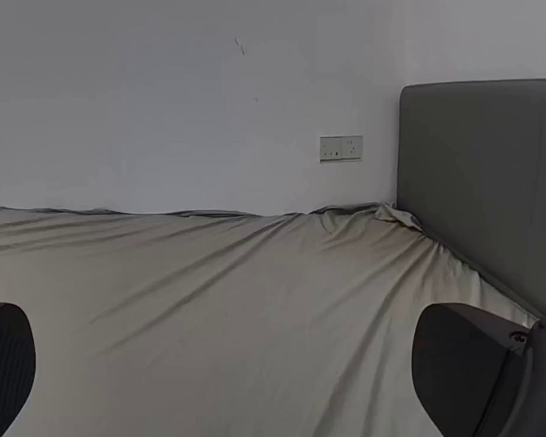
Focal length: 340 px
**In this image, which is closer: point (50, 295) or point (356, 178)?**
Should be point (50, 295).

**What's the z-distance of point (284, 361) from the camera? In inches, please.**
Approximately 23.5 inches.

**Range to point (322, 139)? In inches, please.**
51.0 inches from the camera.

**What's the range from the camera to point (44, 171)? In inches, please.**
It's roughly 47.0 inches from the lens.

